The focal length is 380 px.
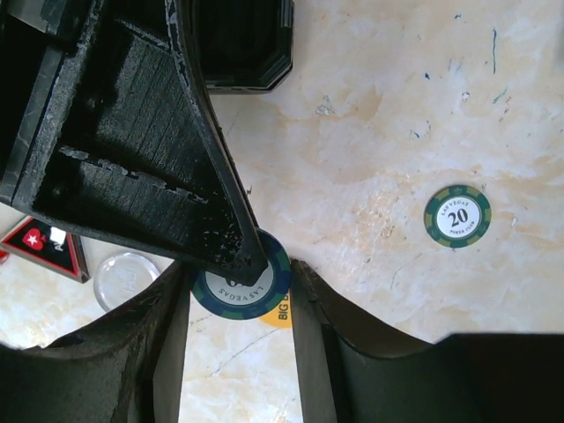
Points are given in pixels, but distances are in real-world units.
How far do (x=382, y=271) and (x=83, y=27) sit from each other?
0.220 metres

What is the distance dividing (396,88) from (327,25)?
5.6cm

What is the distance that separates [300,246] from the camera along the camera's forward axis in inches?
10.01

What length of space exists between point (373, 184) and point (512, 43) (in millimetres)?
111

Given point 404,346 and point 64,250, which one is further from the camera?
point 64,250

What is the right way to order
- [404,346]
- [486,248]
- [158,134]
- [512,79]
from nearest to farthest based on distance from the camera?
[404,346] → [158,134] → [512,79] → [486,248]

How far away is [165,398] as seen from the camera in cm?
8.4

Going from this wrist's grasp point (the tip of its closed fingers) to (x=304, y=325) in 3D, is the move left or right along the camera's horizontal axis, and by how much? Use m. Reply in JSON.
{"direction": "right", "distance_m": 0.020}

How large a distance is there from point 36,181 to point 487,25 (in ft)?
0.803

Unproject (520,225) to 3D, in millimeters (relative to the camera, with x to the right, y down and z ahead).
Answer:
(150, 9, 249)

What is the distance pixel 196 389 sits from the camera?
27.8 cm

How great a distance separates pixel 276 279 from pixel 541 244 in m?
0.197

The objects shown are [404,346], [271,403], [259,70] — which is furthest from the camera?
[271,403]

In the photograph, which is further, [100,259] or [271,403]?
[271,403]

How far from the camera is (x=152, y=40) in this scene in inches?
4.01

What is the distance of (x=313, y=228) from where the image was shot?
9.91 inches

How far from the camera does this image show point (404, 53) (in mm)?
230

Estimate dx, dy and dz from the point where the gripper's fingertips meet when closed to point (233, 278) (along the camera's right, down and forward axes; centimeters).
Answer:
(-0.3, 0.2, -1.3)

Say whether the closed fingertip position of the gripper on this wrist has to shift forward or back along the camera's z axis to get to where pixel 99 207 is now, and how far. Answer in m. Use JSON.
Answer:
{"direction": "back", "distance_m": 0.032}

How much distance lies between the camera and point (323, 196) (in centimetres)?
24.7

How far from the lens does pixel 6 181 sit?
0.326 ft

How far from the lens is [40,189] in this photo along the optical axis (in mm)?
102

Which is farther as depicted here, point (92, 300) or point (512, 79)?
point (92, 300)

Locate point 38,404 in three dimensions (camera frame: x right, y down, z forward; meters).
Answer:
(-0.026, 0.021, 0.039)

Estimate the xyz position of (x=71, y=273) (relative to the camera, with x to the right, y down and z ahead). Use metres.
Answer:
(-0.146, 0.043, 0.253)

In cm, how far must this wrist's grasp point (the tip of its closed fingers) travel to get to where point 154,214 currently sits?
4.4

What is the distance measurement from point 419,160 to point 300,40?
0.103 m
